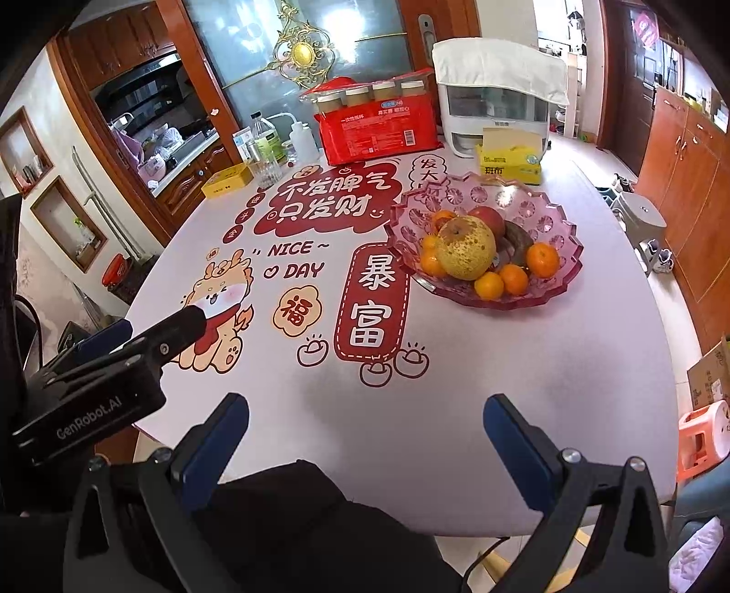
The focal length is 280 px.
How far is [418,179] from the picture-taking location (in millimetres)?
543

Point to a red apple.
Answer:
[491,219]

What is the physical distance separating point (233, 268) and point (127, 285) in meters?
1.255

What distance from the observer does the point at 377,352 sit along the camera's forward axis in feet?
1.137

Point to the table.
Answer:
(502, 388)

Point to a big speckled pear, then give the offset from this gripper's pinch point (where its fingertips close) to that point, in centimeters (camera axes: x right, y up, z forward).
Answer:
(466,249), offset (10.0, 10.2, 13.5)

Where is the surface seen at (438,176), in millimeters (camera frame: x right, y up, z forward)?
(156, 295, 534)

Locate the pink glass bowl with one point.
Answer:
(561, 219)

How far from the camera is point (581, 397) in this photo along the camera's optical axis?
24.7cm

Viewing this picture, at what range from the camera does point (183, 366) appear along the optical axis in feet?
1.335

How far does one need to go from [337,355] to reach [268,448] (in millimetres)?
152

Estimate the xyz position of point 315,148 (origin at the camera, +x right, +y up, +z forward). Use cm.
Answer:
(-14.5, 47.9, 69.9)

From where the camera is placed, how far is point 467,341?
326 millimetres

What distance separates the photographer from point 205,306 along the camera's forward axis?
1.553 ft

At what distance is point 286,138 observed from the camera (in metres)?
0.716

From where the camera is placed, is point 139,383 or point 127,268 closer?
point 139,383

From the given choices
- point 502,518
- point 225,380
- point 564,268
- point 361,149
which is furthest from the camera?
point 361,149

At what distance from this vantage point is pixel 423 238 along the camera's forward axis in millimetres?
398

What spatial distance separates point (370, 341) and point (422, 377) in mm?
82

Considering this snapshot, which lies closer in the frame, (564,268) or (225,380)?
(564,268)

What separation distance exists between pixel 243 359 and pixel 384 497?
0.903ft
